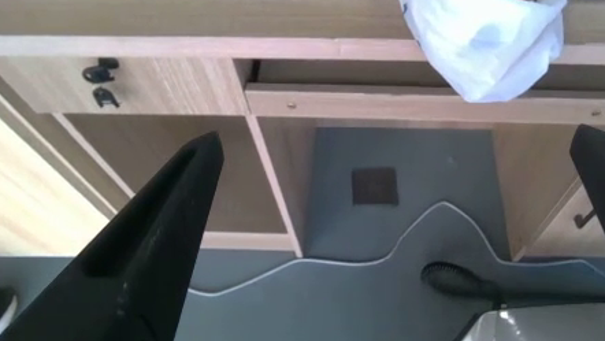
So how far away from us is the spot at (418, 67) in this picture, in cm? 53.1 cm
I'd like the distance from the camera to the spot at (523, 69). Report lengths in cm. 38.6 cm
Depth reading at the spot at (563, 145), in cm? 73.7 cm
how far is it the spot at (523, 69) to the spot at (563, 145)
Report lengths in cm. 43.4 cm
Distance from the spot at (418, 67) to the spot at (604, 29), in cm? 19.9 cm
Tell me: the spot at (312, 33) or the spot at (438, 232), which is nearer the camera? the spot at (312, 33)
